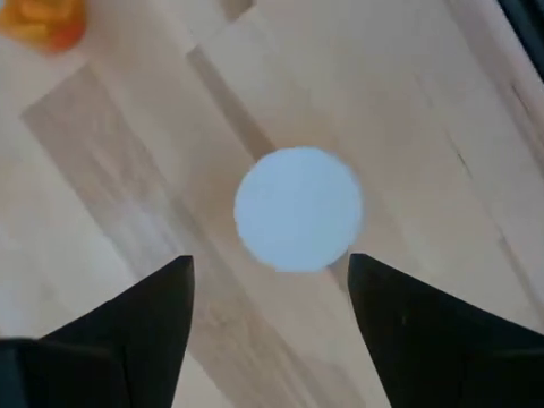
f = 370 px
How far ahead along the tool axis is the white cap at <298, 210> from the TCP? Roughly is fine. 3 centimetres along the approach axis.
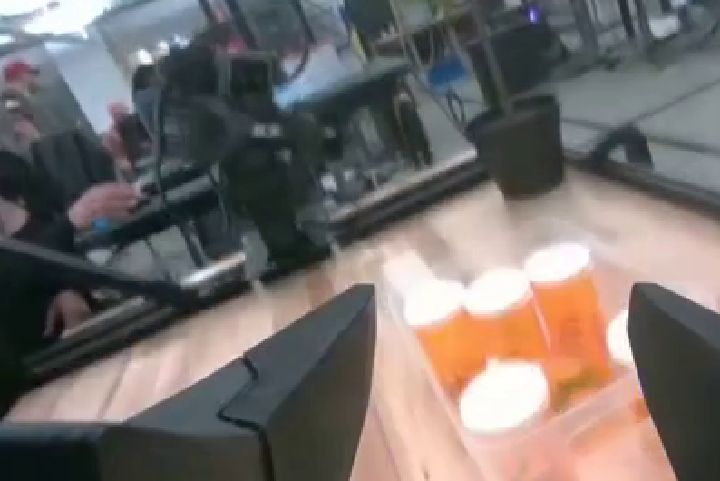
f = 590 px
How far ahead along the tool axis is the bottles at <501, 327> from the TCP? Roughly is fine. 23 centimetres along the approach axis.
